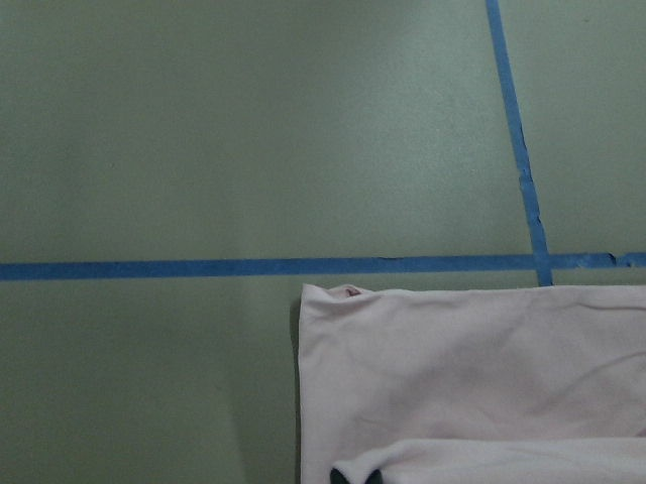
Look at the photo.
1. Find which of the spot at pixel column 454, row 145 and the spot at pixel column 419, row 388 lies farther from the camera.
spot at pixel column 454, row 145
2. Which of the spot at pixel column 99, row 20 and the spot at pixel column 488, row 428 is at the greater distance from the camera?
spot at pixel column 99, row 20
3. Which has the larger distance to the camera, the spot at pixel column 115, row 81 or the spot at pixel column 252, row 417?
spot at pixel column 115, row 81
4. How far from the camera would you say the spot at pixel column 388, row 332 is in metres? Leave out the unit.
0.269
